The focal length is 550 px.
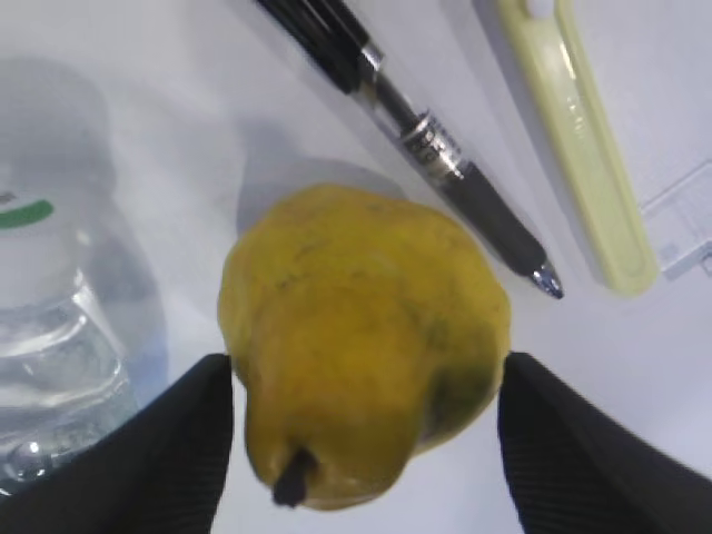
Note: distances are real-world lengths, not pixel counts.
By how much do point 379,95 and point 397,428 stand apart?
0.275ft

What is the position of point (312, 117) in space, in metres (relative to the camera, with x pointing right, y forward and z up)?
(-0.012, 0.147, 0.035)

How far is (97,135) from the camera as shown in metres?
0.146

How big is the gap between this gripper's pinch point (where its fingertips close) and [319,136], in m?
0.070

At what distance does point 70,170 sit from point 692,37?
16.9 centimetres

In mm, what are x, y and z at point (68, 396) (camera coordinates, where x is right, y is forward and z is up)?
(-72, 138, -37)

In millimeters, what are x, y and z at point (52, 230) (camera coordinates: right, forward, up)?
(-69, 125, 4)

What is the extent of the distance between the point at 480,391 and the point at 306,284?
46 mm

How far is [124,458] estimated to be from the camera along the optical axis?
0.255 feet

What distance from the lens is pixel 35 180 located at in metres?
0.150

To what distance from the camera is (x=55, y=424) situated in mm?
137

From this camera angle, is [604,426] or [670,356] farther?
[670,356]

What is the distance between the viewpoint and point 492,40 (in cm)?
14.2

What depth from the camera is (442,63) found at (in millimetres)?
143

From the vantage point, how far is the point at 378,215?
126 mm

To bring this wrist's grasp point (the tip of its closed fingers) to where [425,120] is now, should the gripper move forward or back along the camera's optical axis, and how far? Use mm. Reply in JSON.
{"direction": "forward", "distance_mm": 22}

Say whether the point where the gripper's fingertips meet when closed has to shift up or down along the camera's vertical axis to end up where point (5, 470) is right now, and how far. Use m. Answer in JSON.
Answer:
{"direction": "down", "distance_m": 0.021}

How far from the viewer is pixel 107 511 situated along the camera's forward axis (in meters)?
0.065

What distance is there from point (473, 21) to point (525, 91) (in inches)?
0.92

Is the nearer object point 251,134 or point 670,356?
point 251,134

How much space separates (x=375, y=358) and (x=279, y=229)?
4.2 cm

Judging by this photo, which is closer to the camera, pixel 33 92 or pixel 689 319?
pixel 33 92

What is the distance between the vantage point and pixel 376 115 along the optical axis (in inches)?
5.75

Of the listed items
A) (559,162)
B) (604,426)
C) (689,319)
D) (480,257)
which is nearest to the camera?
(604,426)

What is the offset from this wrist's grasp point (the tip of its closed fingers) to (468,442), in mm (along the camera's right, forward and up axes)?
(39, 82, -39)

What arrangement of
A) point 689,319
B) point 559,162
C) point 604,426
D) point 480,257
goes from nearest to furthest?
1. point 604,426
2. point 480,257
3. point 559,162
4. point 689,319
